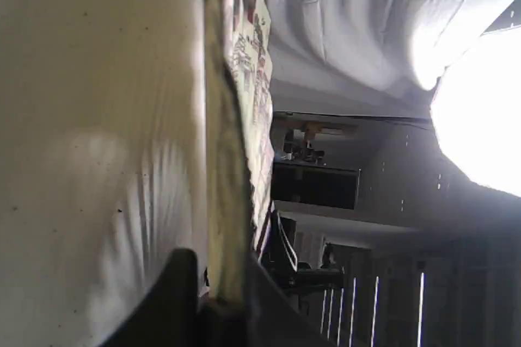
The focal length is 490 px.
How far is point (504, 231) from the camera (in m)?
4.166
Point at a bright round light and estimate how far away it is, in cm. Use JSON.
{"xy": [492, 106], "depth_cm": 247.2}
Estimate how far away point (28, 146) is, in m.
0.175
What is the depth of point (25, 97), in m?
0.170
